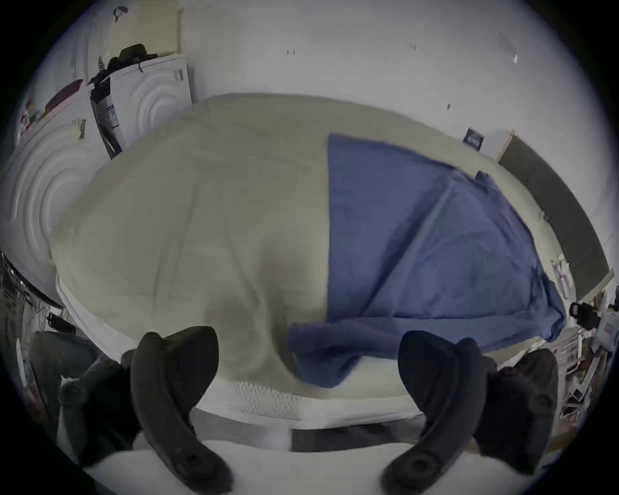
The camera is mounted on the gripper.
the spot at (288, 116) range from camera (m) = 0.334
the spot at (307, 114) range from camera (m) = 0.347
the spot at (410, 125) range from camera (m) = 0.388
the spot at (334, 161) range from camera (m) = 0.248
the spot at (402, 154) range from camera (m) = 0.273
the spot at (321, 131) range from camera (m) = 0.292
